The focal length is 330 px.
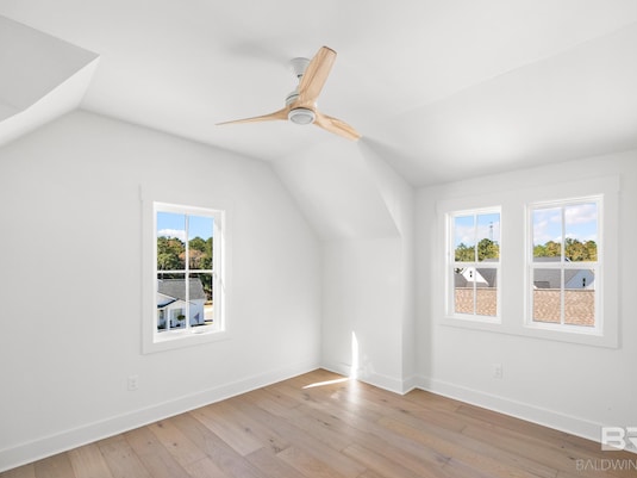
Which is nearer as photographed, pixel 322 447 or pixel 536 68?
pixel 536 68

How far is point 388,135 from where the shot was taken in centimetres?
305

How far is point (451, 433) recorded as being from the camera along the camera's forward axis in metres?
2.72

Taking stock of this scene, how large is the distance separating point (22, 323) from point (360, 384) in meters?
3.15

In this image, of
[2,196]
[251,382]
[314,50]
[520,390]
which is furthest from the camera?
[251,382]

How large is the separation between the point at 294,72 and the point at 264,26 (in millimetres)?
392

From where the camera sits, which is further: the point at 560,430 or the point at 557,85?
the point at 560,430

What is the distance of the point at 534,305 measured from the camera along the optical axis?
305 cm

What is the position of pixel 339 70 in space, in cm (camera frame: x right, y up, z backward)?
(14, 107, -214)

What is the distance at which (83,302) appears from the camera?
2.69m

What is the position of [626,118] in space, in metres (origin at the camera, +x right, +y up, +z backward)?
(2.11, 0.82, -2.23)

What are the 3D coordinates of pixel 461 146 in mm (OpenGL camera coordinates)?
(1277, 827, -2950)

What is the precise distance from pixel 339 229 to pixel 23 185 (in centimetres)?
294

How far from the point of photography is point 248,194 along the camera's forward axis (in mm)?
3821

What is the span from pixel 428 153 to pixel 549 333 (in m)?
1.93

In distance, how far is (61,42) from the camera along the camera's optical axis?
189 centimetres

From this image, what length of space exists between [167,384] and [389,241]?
2.66 meters

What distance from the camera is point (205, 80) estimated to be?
2.29 meters

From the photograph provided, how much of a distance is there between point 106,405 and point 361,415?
85.2 inches

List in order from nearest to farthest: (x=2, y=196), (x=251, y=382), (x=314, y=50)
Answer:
(x=314, y=50)
(x=2, y=196)
(x=251, y=382)

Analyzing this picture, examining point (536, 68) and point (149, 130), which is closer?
point (536, 68)

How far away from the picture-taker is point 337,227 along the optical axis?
13.6 ft

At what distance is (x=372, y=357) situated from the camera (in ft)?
12.7
